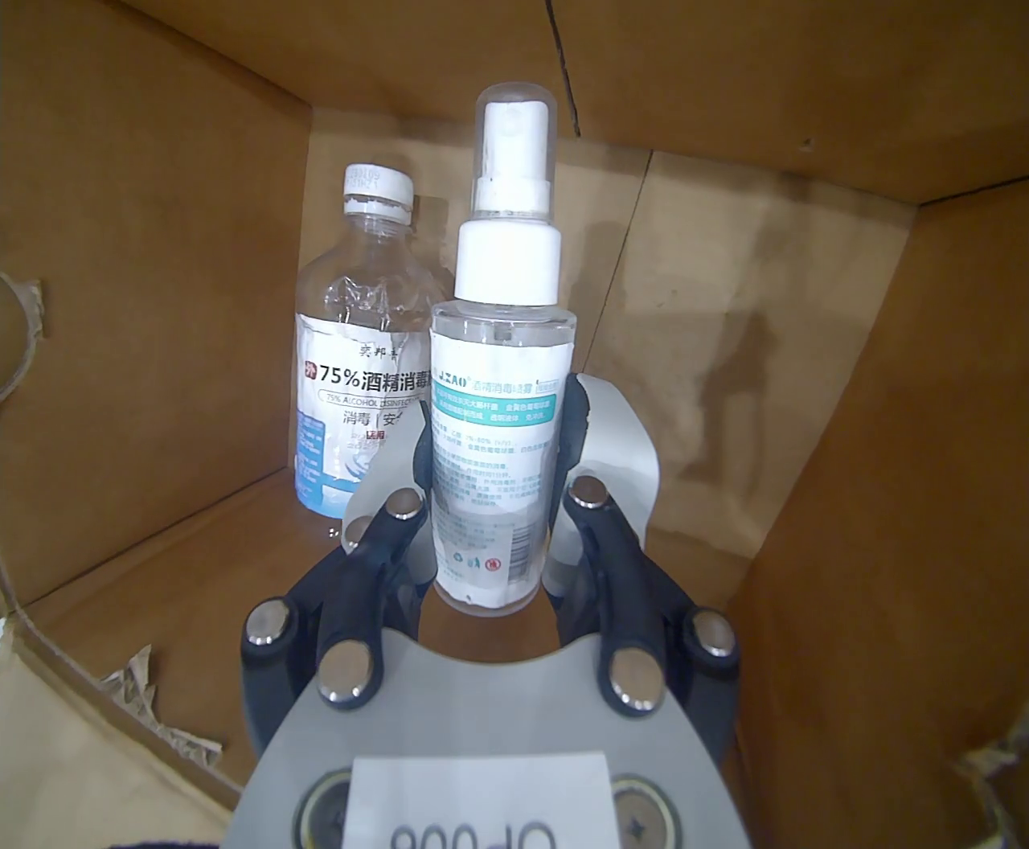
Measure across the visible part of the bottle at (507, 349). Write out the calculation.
True size ≈ 3.5 cm
Opposite edges: (431, 344), (571, 354)
Apparent size = √((571 - 431)² + (354 - 344)²) = 140 px
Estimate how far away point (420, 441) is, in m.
0.10
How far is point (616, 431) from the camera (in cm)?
8.7
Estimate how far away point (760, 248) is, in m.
0.15
